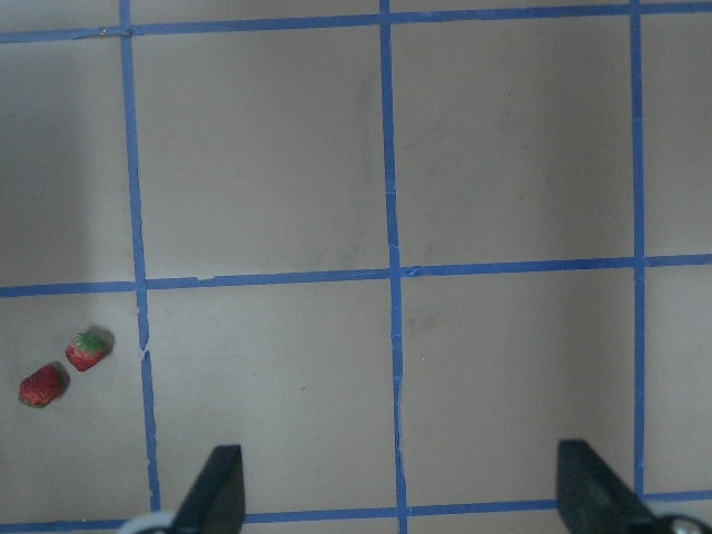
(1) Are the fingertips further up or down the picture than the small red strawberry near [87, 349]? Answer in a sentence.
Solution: In the picture, the fingertips appear further down.
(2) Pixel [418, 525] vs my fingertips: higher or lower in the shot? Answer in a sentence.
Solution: Pixel [418, 525] is lower in the shot.
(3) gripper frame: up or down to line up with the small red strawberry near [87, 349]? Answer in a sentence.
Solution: To aim directly at the small red strawberry near [87, 349], the end effector must shift, in its own frame, down.
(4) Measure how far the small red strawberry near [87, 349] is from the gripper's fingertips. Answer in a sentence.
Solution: Distance from the claw tips to the small red strawberry near [87, 349] is estimated at 40.4 cm.
